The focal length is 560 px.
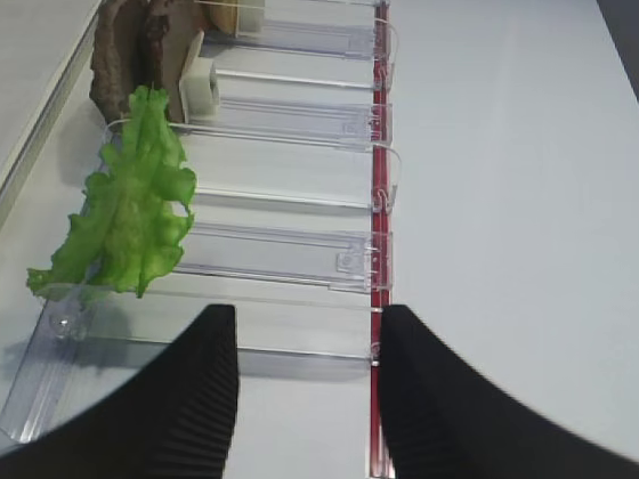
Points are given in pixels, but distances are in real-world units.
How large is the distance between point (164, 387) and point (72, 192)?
0.299 m

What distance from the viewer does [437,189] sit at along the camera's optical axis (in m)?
0.364

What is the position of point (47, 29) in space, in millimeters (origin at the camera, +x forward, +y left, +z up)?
(417, 206, 159)

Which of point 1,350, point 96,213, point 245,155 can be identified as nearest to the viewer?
point 96,213

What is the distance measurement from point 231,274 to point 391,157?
0.454 feet

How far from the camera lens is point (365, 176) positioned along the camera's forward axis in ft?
1.194

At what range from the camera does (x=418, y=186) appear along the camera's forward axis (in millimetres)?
365

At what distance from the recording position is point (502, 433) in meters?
0.071

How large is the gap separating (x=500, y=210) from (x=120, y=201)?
23.5cm

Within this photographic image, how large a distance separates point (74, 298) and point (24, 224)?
106mm

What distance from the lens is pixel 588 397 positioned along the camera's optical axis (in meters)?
0.294

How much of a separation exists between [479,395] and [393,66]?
38.2cm

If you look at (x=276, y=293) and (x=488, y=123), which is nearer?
(x=276, y=293)

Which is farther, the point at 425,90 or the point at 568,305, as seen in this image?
the point at 425,90

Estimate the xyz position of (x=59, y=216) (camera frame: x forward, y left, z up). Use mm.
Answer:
(334, 156, 14)

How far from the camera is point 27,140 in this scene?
34.4 cm

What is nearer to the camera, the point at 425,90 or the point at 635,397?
the point at 635,397

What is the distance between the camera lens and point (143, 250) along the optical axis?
242 mm

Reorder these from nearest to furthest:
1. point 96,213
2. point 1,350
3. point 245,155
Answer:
1. point 96,213
2. point 1,350
3. point 245,155

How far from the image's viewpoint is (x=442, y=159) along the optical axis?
1.250ft

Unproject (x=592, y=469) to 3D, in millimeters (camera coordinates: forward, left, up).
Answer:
(62, -29, -25)

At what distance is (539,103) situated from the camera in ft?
1.382

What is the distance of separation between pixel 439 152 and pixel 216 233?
16.5 cm
